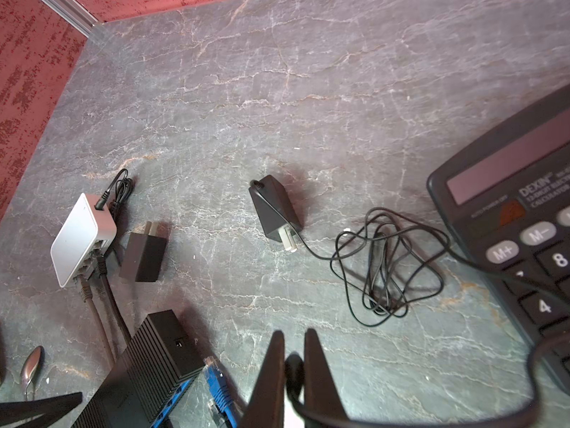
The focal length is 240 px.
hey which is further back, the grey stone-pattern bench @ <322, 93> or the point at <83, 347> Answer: That's the point at <83, 347>.
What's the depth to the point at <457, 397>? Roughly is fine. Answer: Close to 16 cm.
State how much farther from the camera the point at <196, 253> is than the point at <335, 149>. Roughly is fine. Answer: 4 cm, approximately.
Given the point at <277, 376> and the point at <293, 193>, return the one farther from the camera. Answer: It's the point at <293, 193>.
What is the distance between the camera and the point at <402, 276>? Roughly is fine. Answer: Depth: 19 cm.
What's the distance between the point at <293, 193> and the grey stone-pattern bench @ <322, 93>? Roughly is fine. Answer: They're about 11 cm apart.
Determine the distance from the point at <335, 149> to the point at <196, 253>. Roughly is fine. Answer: The distance is about 18 cm.
